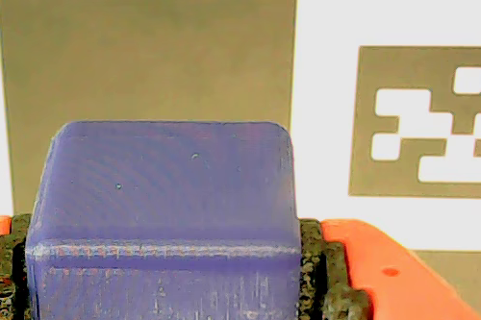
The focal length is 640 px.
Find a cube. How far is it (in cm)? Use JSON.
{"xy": [163, 244], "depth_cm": 10.6}
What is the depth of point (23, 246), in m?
0.120
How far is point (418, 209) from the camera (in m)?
0.285
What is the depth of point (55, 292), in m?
0.105
